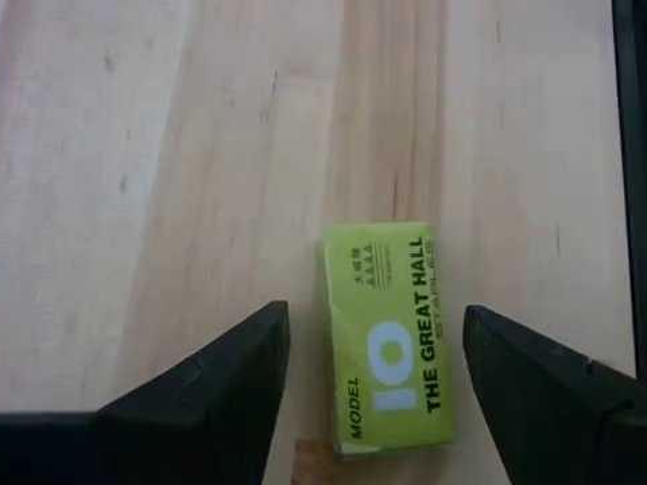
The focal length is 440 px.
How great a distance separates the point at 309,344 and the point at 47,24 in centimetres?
13.3

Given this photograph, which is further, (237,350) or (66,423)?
(237,350)

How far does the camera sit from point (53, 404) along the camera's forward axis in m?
0.122

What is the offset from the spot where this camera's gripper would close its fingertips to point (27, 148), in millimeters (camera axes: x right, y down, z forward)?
(-102, -48, 24)

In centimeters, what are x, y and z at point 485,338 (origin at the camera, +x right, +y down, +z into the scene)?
(3.4, 2.0, 9.1)

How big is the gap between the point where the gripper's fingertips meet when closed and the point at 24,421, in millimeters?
82

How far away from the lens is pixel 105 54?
143mm

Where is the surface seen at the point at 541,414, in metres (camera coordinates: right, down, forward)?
(0.036, 0.029, 0.071)

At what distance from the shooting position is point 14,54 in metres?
0.139

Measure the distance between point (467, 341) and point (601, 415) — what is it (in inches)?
1.79

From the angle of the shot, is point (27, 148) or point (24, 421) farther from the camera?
point (27, 148)

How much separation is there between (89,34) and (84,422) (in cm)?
14.6

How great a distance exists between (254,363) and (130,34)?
12.3 centimetres

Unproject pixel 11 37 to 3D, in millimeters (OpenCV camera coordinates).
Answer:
(-98, -65, 140)

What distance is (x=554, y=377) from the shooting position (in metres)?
0.067

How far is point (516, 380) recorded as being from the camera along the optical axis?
7.9 centimetres

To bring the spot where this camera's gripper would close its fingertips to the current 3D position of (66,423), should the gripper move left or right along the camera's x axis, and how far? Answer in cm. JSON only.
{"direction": "left", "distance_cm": 3.4}

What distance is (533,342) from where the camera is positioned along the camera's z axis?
0.081 m

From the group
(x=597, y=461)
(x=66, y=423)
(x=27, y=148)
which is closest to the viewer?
(x=66, y=423)

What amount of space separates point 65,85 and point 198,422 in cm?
12.7

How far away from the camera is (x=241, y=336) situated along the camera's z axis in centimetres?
8.6

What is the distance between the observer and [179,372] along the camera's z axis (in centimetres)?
7.0

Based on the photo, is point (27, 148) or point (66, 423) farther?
point (27, 148)

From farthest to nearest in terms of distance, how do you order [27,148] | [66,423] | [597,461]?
[27,148], [597,461], [66,423]

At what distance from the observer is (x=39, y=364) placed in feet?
0.403

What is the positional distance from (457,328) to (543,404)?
6.4 cm
